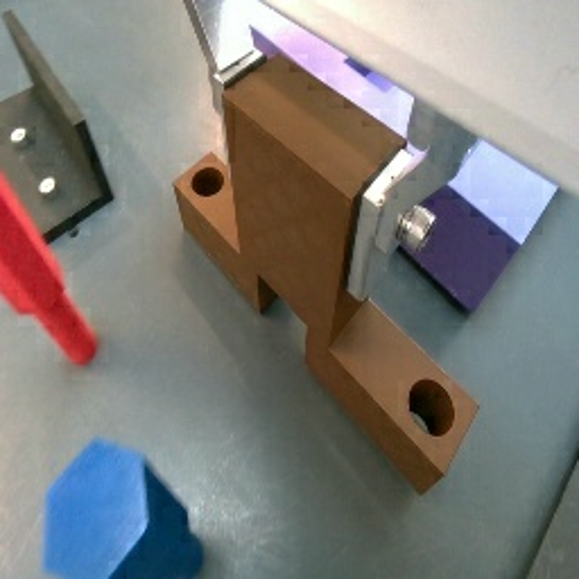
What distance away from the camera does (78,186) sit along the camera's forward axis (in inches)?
9.34

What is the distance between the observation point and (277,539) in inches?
6.25

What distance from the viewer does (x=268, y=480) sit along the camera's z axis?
0.169m

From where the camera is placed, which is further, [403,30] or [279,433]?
[279,433]

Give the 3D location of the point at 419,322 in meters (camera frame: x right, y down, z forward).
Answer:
(0.081, 0.015, 0.208)

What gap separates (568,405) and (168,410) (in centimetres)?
21.4

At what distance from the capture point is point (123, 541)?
0.228 ft

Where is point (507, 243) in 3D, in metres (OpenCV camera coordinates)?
(0.108, -0.017, 0.169)

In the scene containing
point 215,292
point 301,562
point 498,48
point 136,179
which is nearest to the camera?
point 498,48

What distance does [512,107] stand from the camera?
0.063m

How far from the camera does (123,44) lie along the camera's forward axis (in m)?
0.320

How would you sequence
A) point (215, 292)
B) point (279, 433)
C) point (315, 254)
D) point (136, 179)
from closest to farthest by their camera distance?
point (315, 254) < point (279, 433) < point (215, 292) < point (136, 179)

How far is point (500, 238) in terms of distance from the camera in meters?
0.170

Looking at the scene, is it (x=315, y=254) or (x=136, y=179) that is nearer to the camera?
(x=315, y=254)

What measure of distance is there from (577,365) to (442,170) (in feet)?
0.560

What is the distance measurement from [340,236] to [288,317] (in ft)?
0.318

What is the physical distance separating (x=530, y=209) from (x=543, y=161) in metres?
0.135

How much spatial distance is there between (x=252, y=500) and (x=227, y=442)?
0.024 m

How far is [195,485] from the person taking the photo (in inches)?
6.58

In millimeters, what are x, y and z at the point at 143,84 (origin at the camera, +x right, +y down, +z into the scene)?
(-118, -129, 295)

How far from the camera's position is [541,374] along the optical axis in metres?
0.197

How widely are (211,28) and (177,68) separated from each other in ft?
0.667

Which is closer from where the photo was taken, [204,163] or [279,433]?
[279,433]
